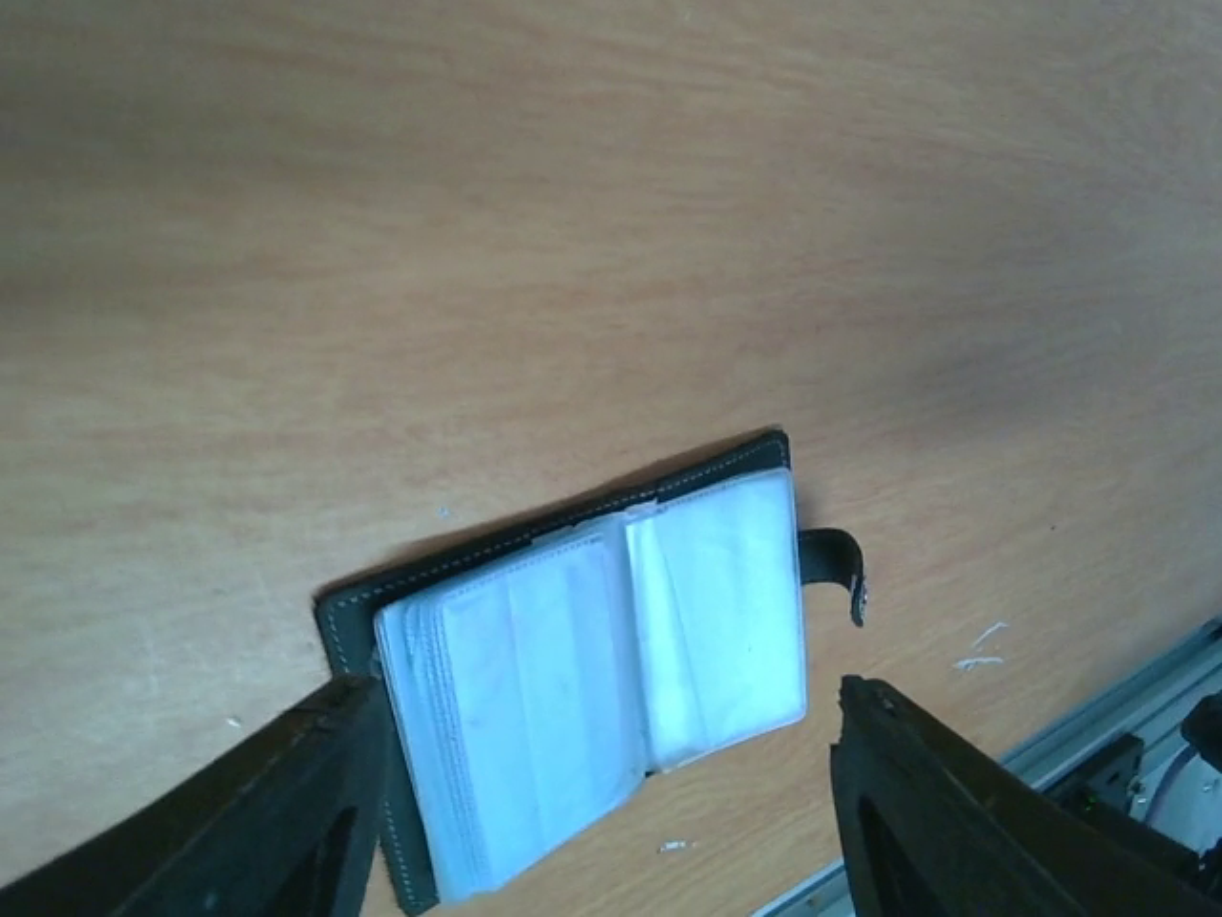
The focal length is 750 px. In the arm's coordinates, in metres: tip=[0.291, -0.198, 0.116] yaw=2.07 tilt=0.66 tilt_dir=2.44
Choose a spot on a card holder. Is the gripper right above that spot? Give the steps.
Card holder: pixel (346, 610)
Spot straight below the gripper: (355, 512)
Offset right in the image ~ -0.005 m
Offset up in the image ~ -0.024 m
Image right, in the arm's axes = (cos(yaw), sin(yaw)) = (cos(2.07), sin(2.07)) = (-0.479, 0.878)
Image up, in the arm's axes = (-sin(yaw), cos(yaw)) = (-0.878, -0.479)
Move = offset right * image right + offset up * image up = -0.005 * (-0.479, 0.878) + (-0.024) * (-0.878, -0.479) = (0.023, 0.007) m
Target = tip + move = (0.291, -0.198) + (0.023, 0.007) = (0.314, -0.191) m
Distance to move = sqrt(0.023**2 + 0.007**2) = 0.024 m
Lined up (within 0.02 m)? 0.024 >= 0.02, so no
